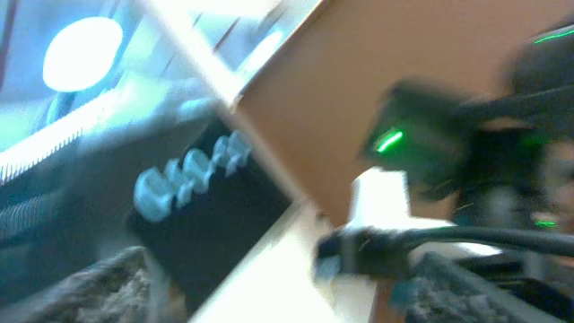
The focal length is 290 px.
What about the green light at (391,138), within 22 cm of the jaw tips?
Yes.
